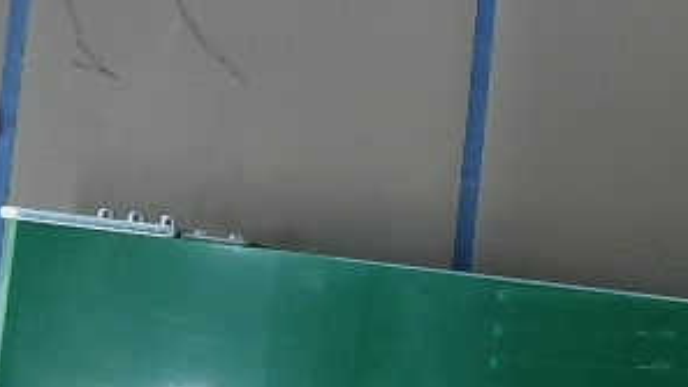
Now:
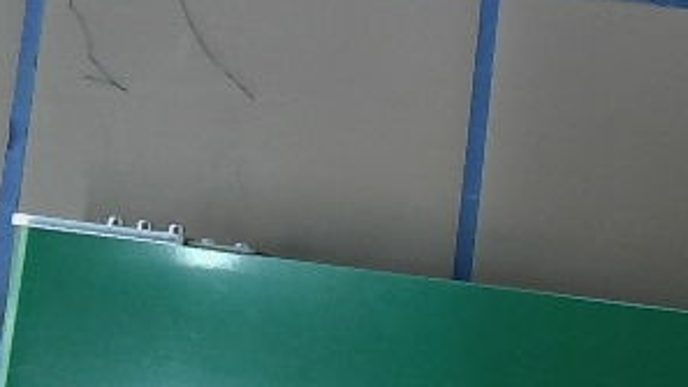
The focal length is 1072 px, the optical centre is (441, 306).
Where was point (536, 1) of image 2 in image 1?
out of view
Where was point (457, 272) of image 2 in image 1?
[457, 262]
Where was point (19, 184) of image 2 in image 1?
[8, 174]
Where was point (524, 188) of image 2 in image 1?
[526, 174]
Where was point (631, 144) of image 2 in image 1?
[635, 128]
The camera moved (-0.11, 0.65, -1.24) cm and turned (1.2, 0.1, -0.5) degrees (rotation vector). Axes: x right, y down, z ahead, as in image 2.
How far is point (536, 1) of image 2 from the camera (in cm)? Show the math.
Same point in image 1: out of view, so can't triangulate
Depth ~ 57.7 cm
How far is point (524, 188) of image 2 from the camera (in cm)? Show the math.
Same point in image 1: (526, 174)
Lens distortion: small
With the camera's turn undone = (526, 174) rotated by (-1.2, -0.1, 0.5) degrees = (525, 197)
Parallax in y = 197 - 188 = 9 px, too small to triangulate
Depth ~ 57.2 cm
